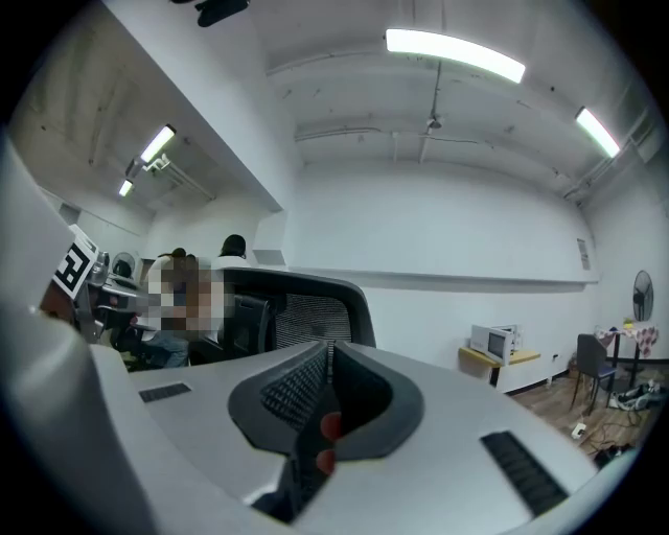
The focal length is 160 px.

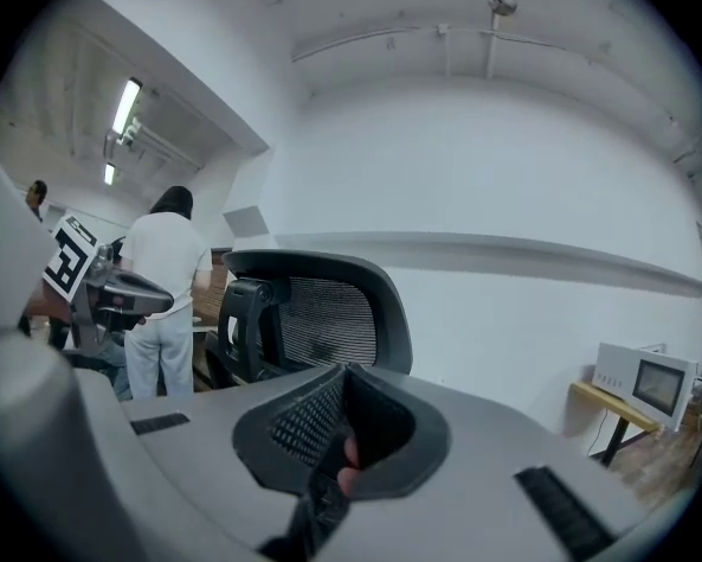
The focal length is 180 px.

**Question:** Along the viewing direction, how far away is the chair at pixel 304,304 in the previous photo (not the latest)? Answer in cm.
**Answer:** It's about 23 cm away.

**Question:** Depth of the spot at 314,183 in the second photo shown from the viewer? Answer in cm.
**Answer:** Approximately 113 cm.

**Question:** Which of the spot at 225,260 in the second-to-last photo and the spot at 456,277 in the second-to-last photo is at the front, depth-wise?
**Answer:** The spot at 225,260 in the second-to-last photo is closer.

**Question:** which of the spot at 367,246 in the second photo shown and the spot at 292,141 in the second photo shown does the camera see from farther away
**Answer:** The spot at 292,141 in the second photo shown sits farther back.

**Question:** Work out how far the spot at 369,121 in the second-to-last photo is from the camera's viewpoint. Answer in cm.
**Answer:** 156 cm, roughly.

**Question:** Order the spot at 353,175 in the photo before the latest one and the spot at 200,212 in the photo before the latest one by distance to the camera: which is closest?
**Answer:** The spot at 353,175 in the photo before the latest one is nearer the lens.

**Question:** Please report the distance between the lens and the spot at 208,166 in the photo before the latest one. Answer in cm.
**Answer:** Close to 227 cm.

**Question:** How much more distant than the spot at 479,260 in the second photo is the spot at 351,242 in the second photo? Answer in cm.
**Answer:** My estimate is 24 cm.

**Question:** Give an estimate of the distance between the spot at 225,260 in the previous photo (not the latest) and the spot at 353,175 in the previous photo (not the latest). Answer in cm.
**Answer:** 190 cm

